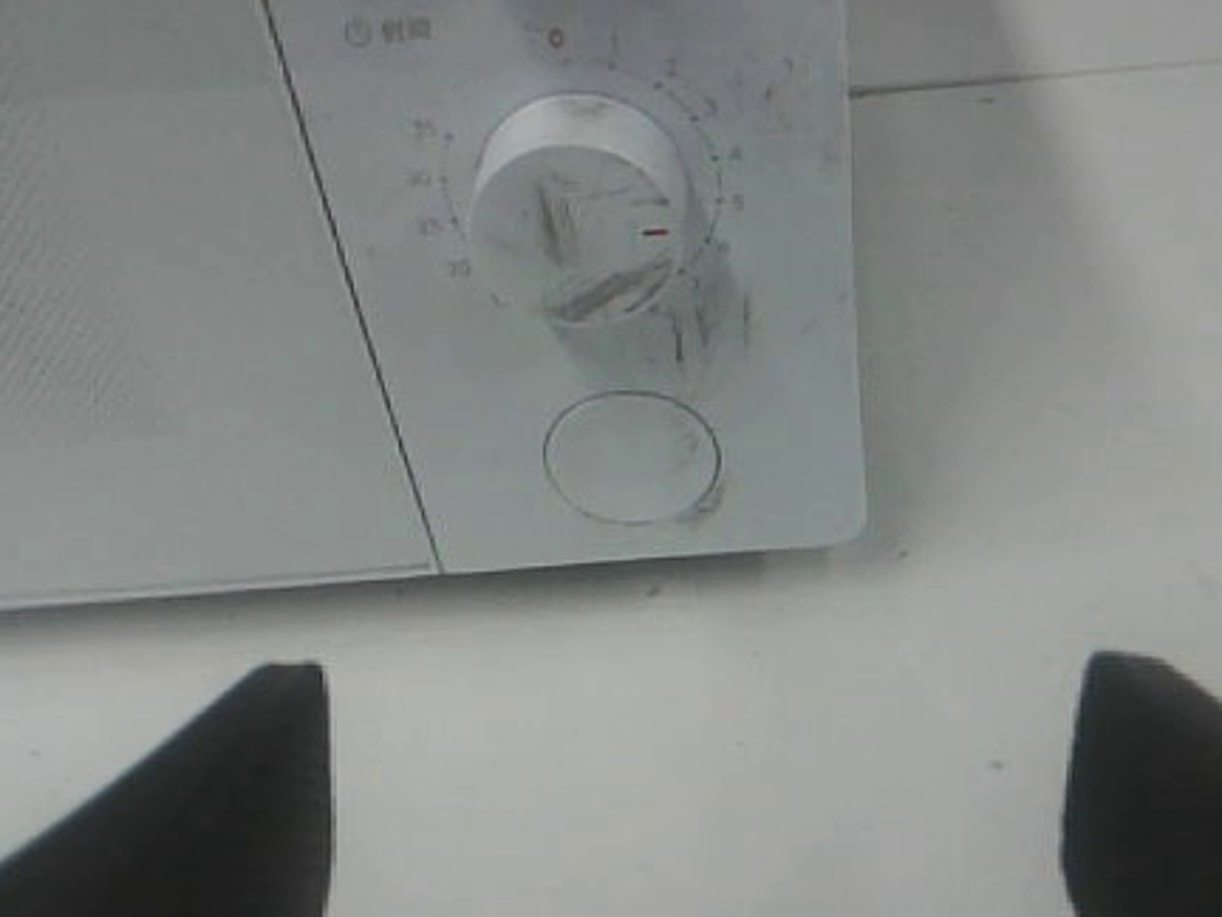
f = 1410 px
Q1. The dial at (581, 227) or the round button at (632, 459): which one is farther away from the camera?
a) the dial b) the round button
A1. b

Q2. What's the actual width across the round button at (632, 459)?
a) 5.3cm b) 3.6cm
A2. b

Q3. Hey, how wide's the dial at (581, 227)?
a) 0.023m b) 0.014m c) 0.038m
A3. c

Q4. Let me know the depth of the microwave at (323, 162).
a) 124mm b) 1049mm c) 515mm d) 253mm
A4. d

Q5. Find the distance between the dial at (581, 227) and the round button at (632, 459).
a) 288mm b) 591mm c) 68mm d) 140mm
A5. c

